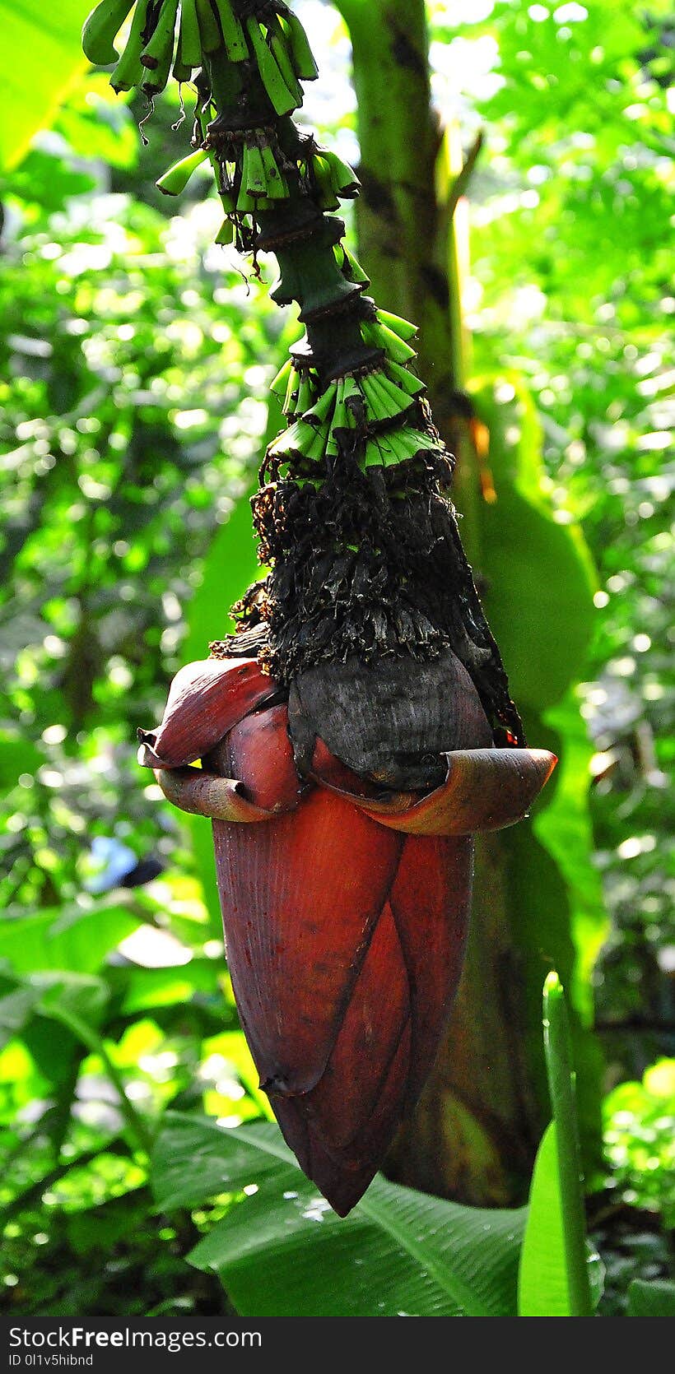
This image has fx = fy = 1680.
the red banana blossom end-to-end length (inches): 9.4
